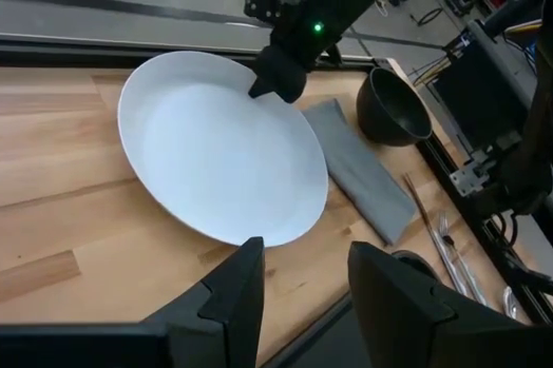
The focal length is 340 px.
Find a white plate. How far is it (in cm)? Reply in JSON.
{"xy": [223, 148], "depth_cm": 41.4}
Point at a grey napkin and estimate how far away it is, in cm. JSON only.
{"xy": [384, 205], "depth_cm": 53.0}
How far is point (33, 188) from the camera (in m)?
0.281
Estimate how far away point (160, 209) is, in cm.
33.5
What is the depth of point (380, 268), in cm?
8.2
